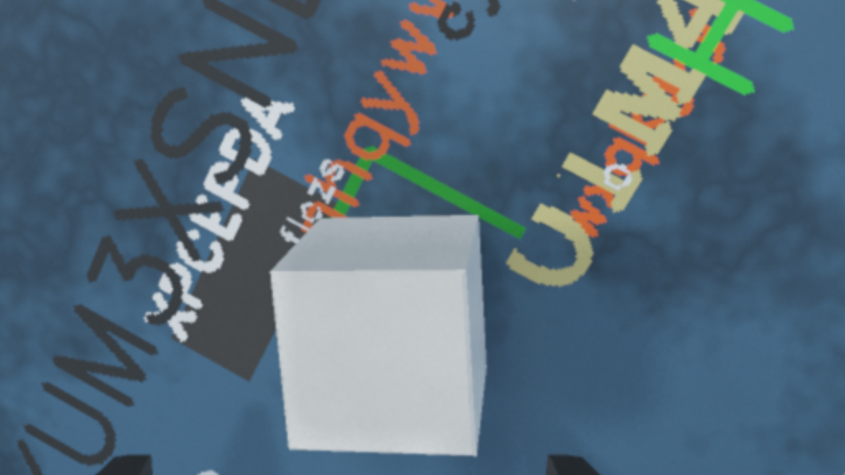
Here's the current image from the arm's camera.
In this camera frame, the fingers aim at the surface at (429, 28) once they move up.
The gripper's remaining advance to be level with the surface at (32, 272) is 8.8 centimeters.
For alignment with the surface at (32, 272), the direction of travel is left.
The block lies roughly 3.2 centimeters from the fingertips.
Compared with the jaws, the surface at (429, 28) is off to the right.
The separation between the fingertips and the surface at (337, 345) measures 3.3 centimeters.
